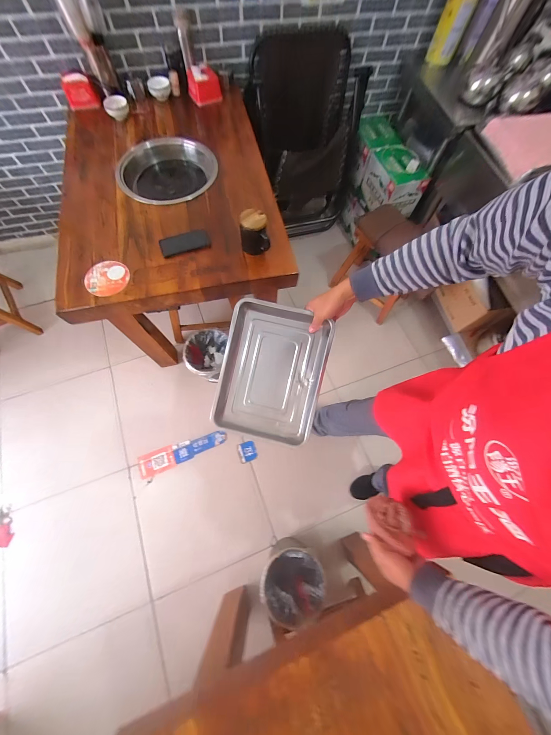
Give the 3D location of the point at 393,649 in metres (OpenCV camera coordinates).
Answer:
(0.252, 0.605, 0.542)

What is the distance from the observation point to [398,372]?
1687mm

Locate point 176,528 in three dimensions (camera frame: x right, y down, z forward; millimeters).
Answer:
(-504, 819, 1286)

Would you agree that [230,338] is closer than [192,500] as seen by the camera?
Yes

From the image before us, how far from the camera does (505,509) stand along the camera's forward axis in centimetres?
32.8

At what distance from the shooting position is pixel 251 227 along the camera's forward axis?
802 millimetres

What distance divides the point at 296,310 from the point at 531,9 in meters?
1.785

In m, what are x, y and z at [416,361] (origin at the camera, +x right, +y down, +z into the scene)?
(0.956, -0.043, 1.716)

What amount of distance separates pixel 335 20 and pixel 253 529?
2.626 meters

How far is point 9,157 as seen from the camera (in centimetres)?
136.8

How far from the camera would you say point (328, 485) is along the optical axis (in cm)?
136.2

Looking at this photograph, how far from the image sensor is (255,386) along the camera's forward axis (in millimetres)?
691

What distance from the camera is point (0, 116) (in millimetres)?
1216

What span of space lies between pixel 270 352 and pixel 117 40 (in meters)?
1.571

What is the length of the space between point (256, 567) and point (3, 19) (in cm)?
254.0

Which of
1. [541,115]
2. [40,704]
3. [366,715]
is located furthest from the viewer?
[541,115]

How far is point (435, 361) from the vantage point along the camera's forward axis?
5.549ft

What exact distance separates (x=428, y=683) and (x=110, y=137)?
223.6cm

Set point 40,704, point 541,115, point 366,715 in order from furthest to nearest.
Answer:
point 541,115
point 40,704
point 366,715

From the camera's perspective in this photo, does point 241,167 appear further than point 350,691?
Yes

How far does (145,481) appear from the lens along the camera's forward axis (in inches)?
52.62

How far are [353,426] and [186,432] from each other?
104.0 centimetres

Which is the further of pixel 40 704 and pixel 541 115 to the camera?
pixel 541 115
